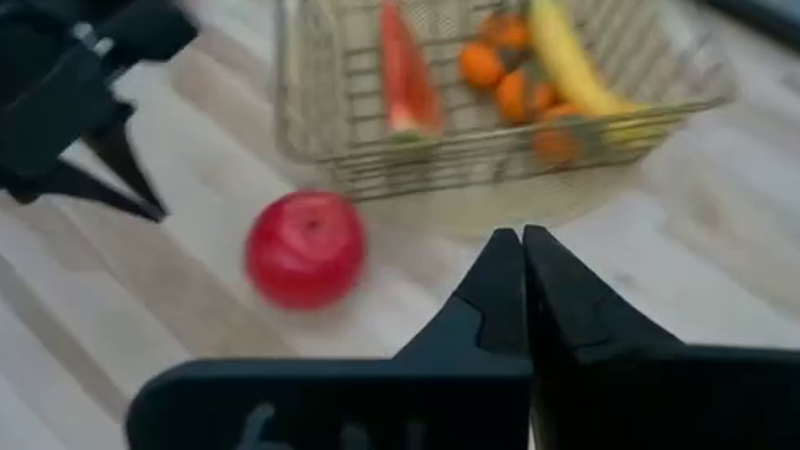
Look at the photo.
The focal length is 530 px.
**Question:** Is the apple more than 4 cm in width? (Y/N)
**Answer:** Y.

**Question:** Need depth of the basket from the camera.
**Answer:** 48.0 cm.

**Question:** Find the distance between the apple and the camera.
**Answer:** 32.6 cm.

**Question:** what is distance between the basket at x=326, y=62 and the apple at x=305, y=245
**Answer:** 21.2 cm.

